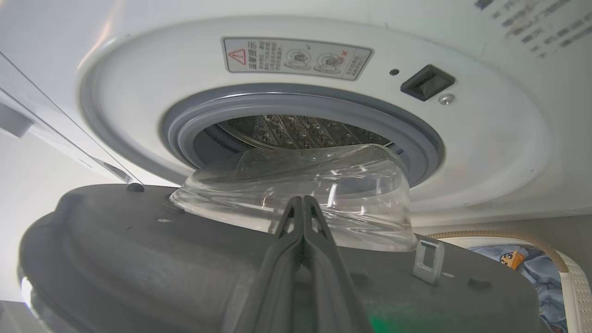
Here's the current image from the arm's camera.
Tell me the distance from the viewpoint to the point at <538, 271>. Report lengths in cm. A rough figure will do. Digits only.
33
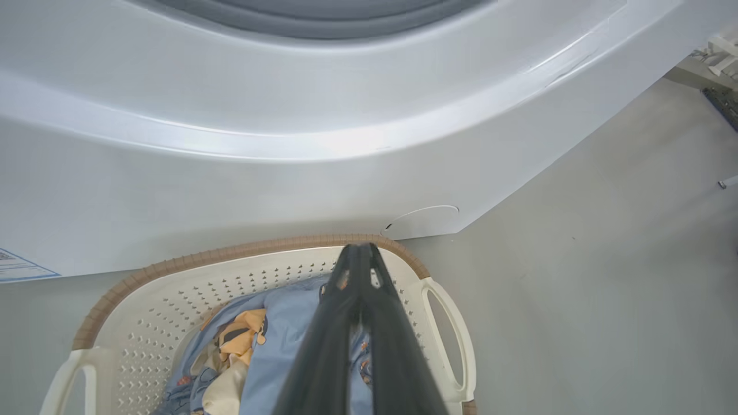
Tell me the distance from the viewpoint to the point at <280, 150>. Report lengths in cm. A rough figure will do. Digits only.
20
